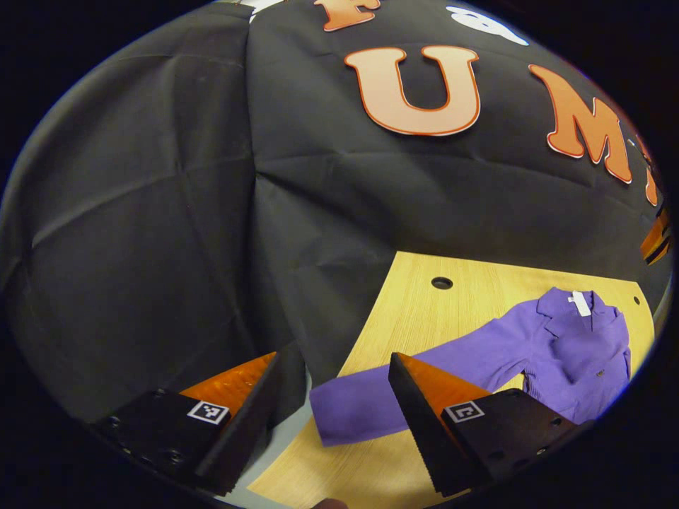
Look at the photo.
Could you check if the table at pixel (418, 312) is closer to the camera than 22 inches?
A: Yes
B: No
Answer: A
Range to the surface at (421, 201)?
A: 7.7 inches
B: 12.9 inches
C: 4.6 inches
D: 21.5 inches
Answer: D
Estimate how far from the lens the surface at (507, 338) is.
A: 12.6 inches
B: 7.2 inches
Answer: A
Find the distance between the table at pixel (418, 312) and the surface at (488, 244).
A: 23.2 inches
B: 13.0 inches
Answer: B
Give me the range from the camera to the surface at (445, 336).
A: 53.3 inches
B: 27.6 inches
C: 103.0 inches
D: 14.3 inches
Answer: D
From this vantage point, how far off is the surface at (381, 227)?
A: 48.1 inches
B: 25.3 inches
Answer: B
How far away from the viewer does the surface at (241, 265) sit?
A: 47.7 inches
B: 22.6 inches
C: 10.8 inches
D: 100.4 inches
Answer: B
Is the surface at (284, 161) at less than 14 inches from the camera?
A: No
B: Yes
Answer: A
